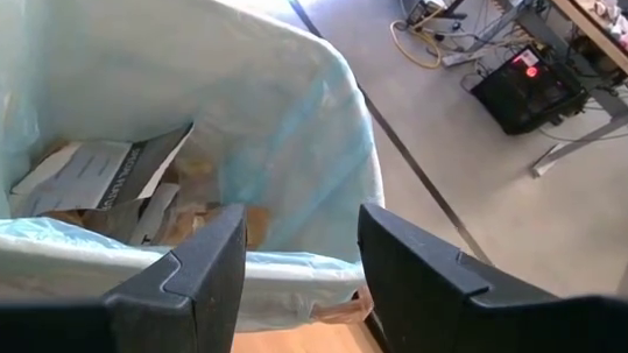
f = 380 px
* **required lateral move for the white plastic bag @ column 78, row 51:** left
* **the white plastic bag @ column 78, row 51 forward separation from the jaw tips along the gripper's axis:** 0.175 metres
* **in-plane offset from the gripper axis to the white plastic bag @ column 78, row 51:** 0.146 metres left / 0.033 metres up
